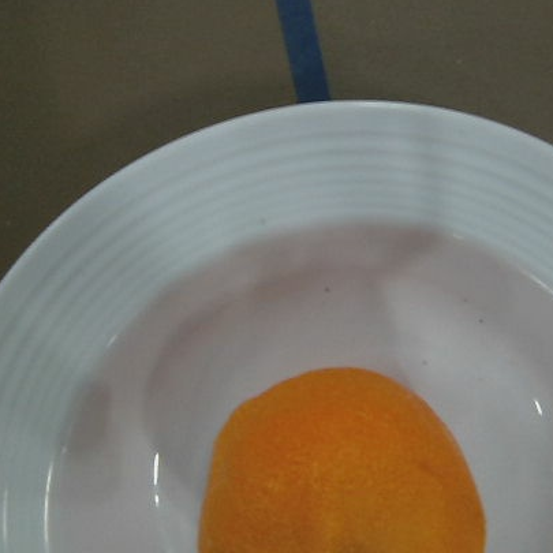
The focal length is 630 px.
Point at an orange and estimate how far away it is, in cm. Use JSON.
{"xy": [336, 463], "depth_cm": 14.1}
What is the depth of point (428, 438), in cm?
15.2
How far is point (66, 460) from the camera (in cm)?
16.9
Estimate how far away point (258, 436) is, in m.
0.15
